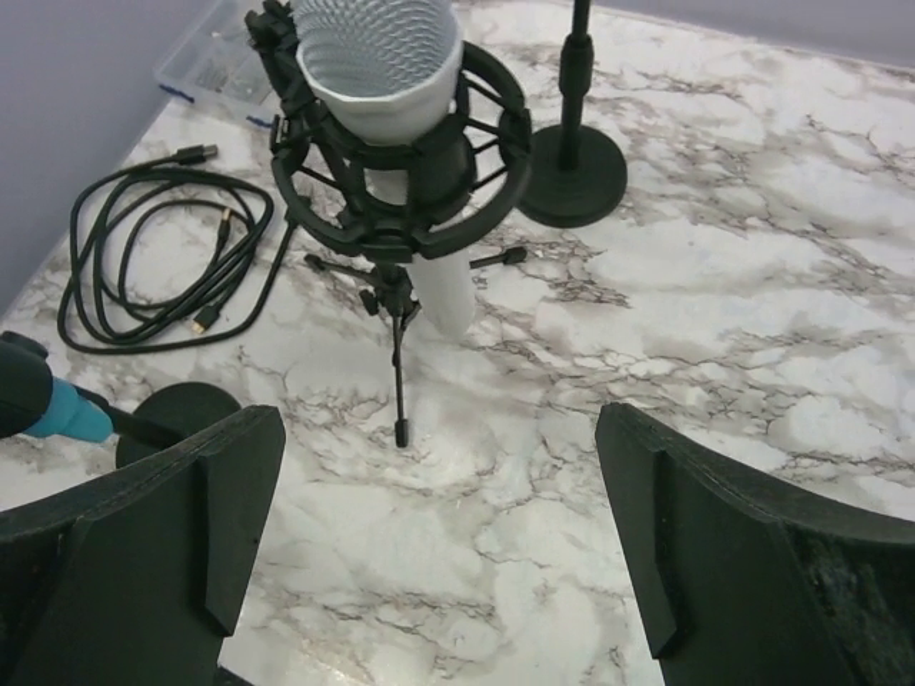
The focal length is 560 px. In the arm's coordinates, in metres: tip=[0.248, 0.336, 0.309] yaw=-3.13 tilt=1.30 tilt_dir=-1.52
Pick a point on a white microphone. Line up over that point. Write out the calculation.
White microphone: pixel (379, 60)
Going straight down, the gripper lands at: (505, 536)
Error right in the image ≈ -0.010 m
Error up in the image ≈ 0.089 m
Image right, in the arm's axes = (cos(yaw), sin(yaw)) = (cos(-3.13), sin(-3.13)) = (-1.000, -0.012)
Image up, in the arm's axes = (-sin(yaw), cos(yaw)) = (0.012, -1.000)
Move = error right × image right + error up × image up = -0.010 × (-1.000, -0.012) + 0.089 × (0.012, -1.000) = (0.011, -0.089) m
Target = tip + move = (0.248, 0.336) + (0.011, -0.089) = (0.259, 0.247) m
Length of the move = √(0.011² + (-0.089)²) = 0.090 m
Already lined up (within 0.02 m)? 0.090 ≥ 0.02, so no
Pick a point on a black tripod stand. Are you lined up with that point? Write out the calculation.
Black tripod stand: pixel (389, 279)
Going straight down, the gripper lands at: (505, 536)
Error right in the image ≈ -0.073 m
Error up in the image ≈ 0.176 m
Image right, in the arm's axes = (cos(yaw), sin(yaw)) = (cos(-3.13), sin(-3.13)) = (-1.000, -0.012)
Image up, in the arm's axes = (-sin(yaw), cos(yaw)) = (0.012, -1.000)
Move = error right × image right + error up × image up = -0.073 × (-1.000, -0.012) + 0.176 × (0.012, -1.000) = (0.075, -0.175) m
Target = tip + move = (0.248, 0.336) + (0.075, -0.175) = (0.323, 0.161) m
Length of the move = √(0.075² + (-0.175)²) = 0.190 m
Lined up (within 0.02 m)? 0.190 ≥ 0.02, so no
